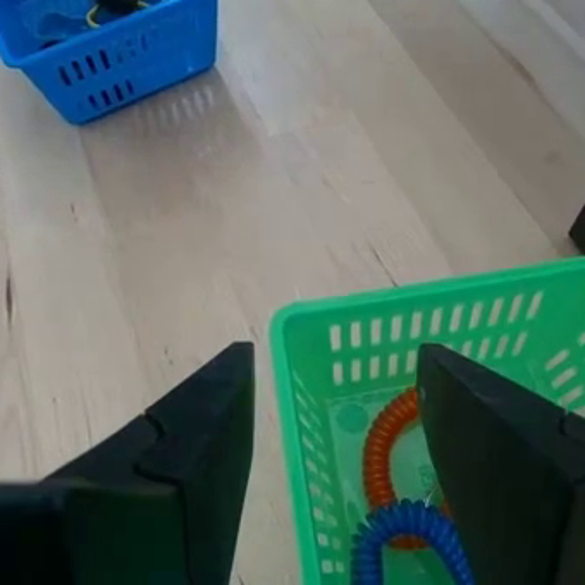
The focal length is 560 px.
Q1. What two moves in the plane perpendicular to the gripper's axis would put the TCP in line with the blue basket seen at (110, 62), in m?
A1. 0.101 m left; 0.055 m up

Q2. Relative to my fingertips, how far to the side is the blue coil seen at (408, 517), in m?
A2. 0.026 m right

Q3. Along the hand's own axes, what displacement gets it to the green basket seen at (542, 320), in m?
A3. 0.080 m right; 0.031 m down; 0.085 m forward

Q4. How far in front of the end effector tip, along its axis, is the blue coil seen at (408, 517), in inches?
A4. 1.6 in

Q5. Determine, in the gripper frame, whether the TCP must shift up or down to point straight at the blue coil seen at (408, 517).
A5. down

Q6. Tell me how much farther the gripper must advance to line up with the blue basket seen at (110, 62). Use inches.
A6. 8.0 in

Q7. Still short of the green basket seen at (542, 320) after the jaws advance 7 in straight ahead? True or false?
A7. false

